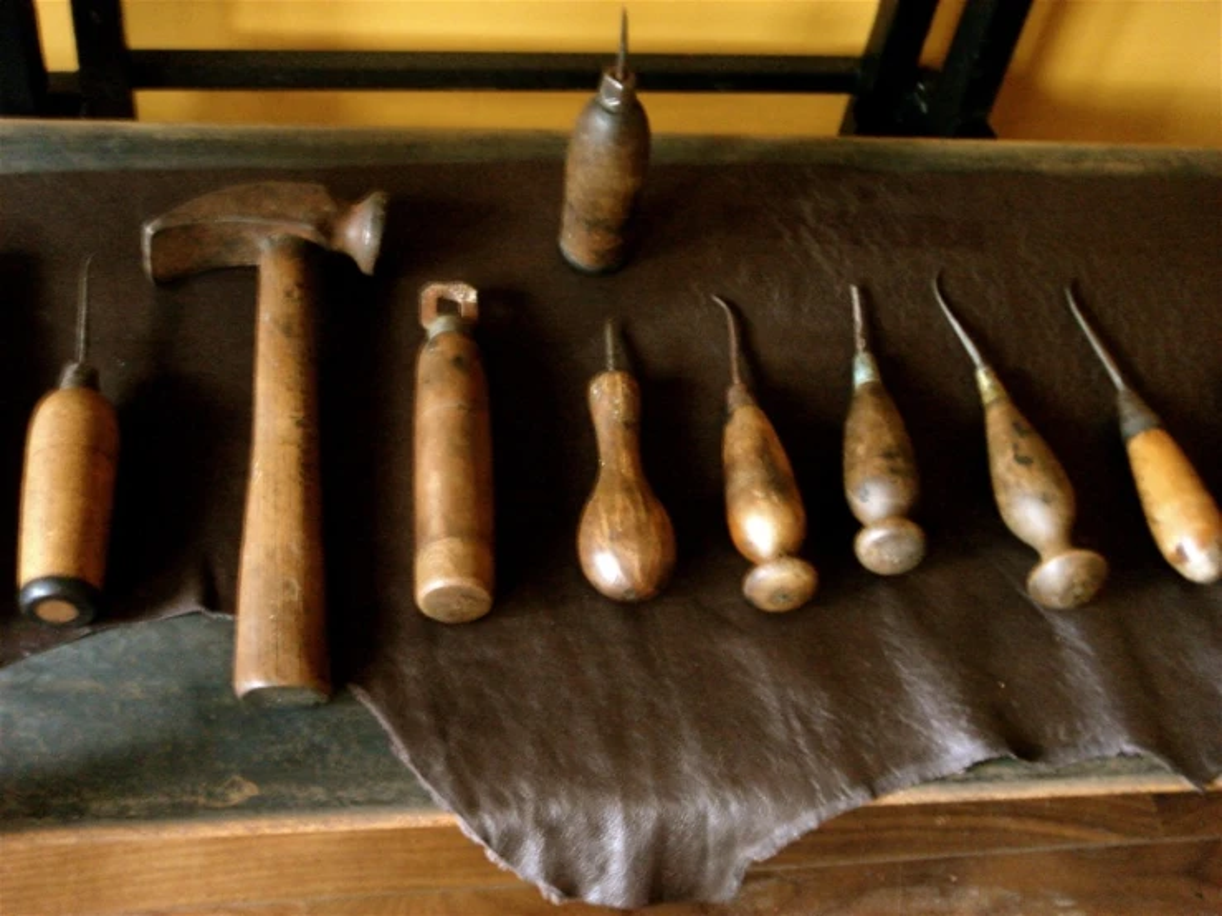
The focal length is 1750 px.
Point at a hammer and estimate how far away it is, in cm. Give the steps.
Pixel: (276, 410)
Endpoints: (267, 182), (286, 703)
Size in the image = √((286 − 267)² + (703 − 182)²) = 521 px
True size ≈ 22.5 cm
Distance = focal length × true size / size in the image = 1750 × 22.5 / 521 = 75.6 cm
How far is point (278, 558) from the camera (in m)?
0.71
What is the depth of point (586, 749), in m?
0.70
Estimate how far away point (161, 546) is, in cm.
73.6
